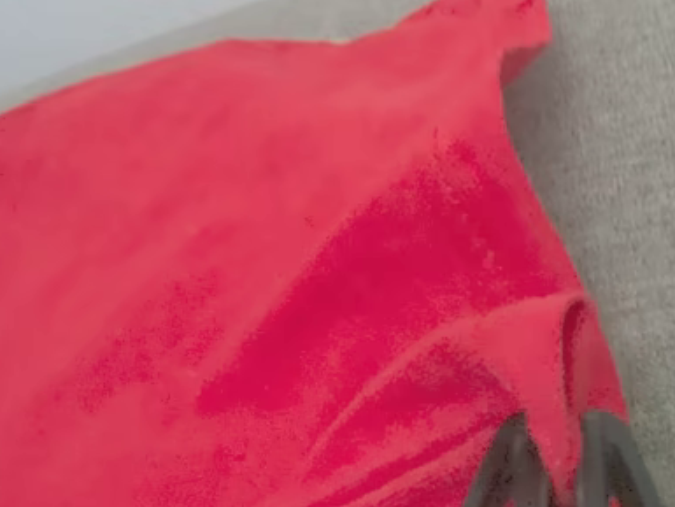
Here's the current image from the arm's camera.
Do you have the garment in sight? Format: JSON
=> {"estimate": true}
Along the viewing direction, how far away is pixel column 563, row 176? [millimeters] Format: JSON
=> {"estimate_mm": 184}
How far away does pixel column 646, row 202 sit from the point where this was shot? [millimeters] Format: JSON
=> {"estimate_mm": 168}
